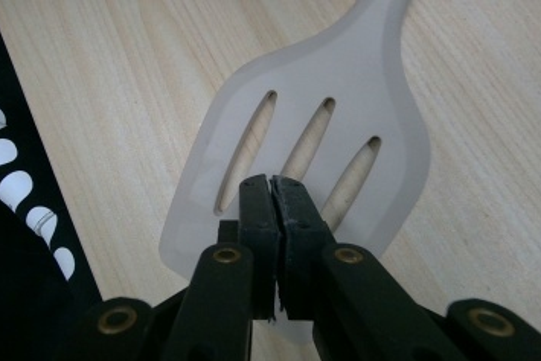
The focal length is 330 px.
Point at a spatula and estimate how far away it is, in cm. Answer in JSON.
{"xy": [313, 121], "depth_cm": 11.8}
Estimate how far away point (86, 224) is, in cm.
12.9
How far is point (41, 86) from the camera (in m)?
0.141
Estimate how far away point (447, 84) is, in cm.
11.2
